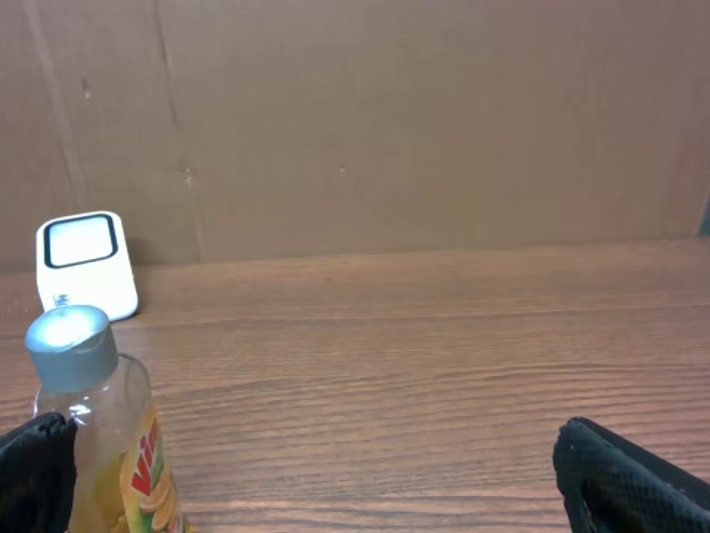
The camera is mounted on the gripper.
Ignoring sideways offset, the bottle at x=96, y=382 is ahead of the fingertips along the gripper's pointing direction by 8.0 centimeters.
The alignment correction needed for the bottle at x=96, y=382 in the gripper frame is 9.2 centimeters to the left and 5.0 centimeters down.
